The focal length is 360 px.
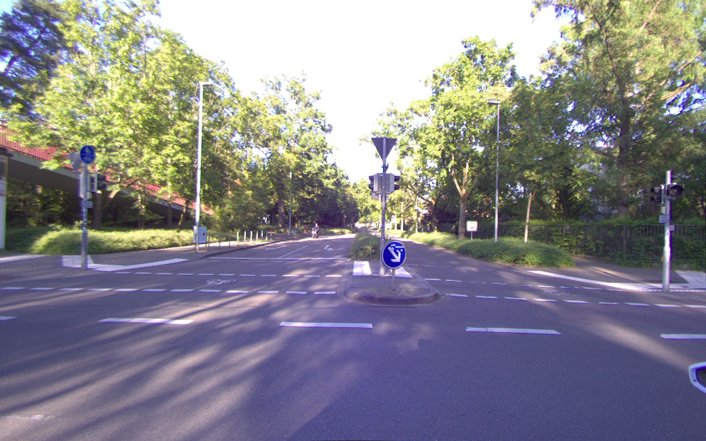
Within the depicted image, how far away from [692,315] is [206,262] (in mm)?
13862

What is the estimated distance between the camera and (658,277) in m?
11.0

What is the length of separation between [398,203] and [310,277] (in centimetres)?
5958

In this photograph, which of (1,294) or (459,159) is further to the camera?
(459,159)

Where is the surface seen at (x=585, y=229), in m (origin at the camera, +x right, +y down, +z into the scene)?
(12.71, 0.32, 20.01)

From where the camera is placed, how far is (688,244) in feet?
48.6

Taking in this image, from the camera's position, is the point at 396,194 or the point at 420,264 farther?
the point at 396,194

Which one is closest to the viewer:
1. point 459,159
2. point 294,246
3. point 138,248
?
point 138,248

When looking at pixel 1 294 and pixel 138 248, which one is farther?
pixel 138 248

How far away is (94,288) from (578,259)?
19381 mm

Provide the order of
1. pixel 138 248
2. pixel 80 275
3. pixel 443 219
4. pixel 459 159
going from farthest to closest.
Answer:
pixel 443 219 → pixel 459 159 → pixel 138 248 → pixel 80 275

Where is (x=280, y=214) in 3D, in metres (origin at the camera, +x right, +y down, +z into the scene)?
(-11.09, -1.16, 53.25)

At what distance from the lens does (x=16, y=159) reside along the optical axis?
62.0 feet

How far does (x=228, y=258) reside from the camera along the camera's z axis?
15.1 meters

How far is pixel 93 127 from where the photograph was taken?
18.0 metres

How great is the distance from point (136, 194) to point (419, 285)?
22.4 metres

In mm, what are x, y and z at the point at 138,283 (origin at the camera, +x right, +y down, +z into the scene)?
(-5407, 1454, 9032)

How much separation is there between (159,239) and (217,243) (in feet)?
10.5

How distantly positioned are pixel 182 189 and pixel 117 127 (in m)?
9.15

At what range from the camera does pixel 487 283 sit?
10221 mm

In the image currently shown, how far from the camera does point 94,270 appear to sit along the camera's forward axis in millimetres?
11211

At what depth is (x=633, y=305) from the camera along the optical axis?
7.95 m

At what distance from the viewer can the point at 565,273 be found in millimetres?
13430
